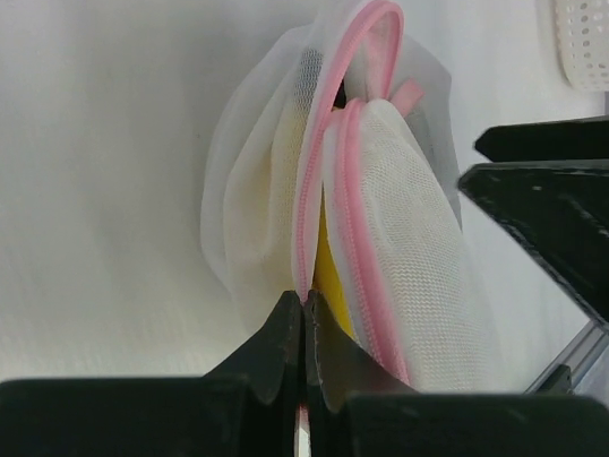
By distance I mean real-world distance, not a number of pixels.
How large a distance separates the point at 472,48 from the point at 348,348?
33.5 centimetres

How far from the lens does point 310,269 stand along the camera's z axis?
0.132 meters

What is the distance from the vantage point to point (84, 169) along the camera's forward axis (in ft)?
0.568

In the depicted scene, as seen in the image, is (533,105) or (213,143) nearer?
(213,143)

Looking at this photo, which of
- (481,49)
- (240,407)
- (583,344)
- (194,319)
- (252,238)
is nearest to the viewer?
(240,407)

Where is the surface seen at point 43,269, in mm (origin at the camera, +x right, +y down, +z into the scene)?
(-99, 16, 166)

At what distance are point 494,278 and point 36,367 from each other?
1.202 feet

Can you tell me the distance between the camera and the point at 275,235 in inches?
5.74

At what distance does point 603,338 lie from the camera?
0.635 meters

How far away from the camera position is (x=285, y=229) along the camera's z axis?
14.2cm

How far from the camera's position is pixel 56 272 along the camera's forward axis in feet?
0.552

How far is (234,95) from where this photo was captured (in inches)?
8.31

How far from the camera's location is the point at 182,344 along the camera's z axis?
205 mm

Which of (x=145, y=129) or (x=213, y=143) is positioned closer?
(x=145, y=129)

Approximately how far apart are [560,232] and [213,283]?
0.496ft

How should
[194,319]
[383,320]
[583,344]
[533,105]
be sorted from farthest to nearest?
[583,344]
[533,105]
[194,319]
[383,320]

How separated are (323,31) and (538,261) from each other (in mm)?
118

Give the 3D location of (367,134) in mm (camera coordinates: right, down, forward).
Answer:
(20, -31, 145)

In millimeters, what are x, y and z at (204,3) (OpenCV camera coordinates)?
(-46, -102, 203)

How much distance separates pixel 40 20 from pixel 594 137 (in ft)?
0.782

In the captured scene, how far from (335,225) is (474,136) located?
0.929 feet

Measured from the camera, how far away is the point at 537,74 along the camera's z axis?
1.430ft

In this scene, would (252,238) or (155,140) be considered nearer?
(252,238)
